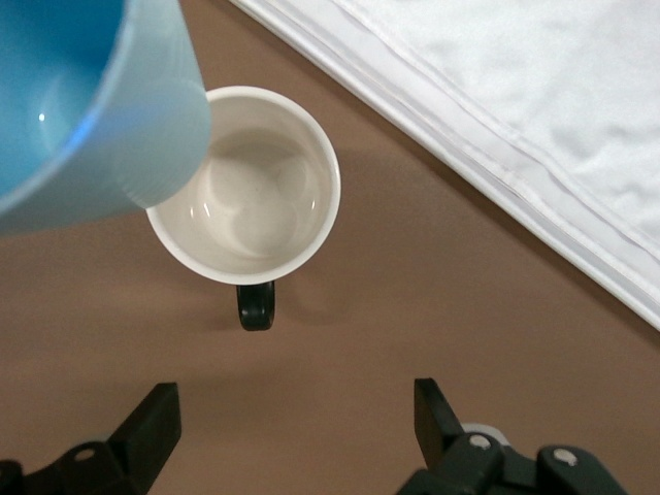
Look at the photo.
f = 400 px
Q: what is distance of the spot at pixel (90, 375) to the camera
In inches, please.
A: Looks like 10.6 in.
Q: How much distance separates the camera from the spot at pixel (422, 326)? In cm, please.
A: Maybe 28.1 cm.
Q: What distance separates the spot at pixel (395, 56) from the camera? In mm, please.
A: 265 mm or so.
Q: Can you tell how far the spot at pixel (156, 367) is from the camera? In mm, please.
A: It's 272 mm away.
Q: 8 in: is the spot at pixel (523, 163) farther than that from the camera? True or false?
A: true
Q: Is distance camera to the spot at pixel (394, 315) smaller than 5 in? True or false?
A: false
